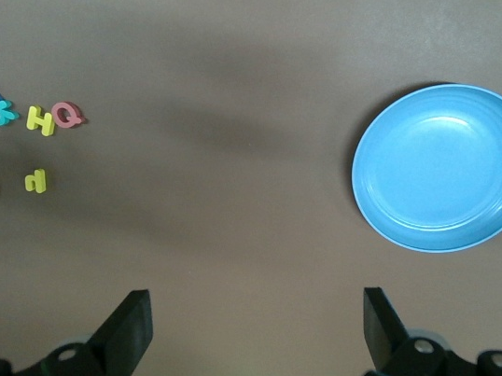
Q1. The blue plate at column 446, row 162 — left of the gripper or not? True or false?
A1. false

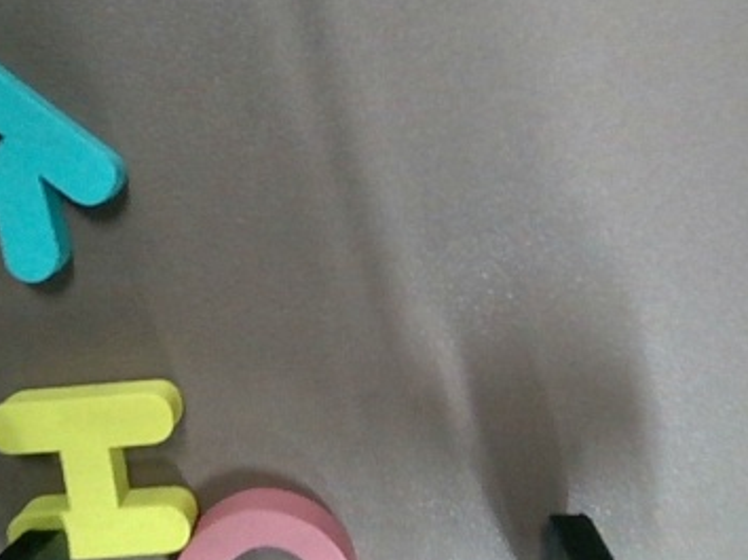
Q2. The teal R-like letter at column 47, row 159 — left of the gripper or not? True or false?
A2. true

